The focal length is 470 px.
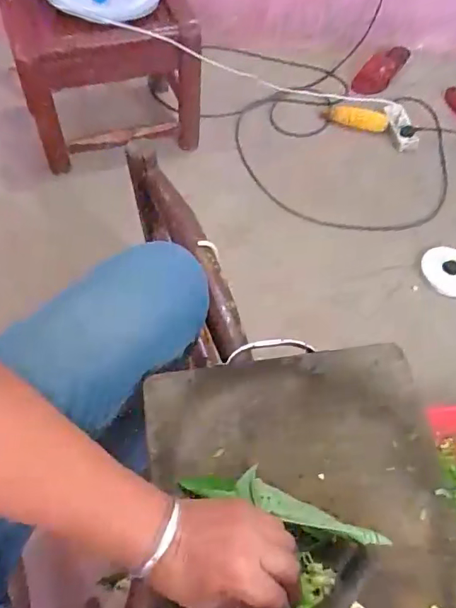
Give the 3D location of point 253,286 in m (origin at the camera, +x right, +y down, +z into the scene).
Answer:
(0.060, -0.041, 1.072)

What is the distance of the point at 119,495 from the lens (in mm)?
328

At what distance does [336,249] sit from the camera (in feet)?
3.454

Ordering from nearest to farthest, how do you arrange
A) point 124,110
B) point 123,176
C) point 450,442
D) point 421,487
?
point 421,487
point 450,442
point 123,176
point 124,110

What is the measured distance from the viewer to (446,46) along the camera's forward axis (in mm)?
1427

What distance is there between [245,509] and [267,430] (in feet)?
0.290

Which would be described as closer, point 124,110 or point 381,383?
point 381,383

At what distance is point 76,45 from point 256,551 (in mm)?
1046

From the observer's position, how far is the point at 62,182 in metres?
1.211

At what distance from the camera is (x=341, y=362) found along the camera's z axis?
48.2 centimetres

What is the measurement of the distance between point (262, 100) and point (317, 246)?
0.460 m

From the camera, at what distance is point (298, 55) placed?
1.542 metres

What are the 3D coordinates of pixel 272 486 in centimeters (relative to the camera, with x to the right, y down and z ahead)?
(4.0, 16.4, 41.9)

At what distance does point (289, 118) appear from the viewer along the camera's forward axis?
4.196 feet

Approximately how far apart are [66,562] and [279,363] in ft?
1.621

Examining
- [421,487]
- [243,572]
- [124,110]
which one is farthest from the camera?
[124,110]

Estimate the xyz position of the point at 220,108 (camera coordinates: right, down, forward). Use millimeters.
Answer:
(-20, -522, 1249)

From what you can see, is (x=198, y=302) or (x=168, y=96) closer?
(x=198, y=302)

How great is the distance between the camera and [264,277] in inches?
42.24

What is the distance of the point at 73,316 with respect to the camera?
0.449 m

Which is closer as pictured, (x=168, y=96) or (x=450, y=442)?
(x=450, y=442)

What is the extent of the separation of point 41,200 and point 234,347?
94.9cm

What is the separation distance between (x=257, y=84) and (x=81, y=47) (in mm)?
428
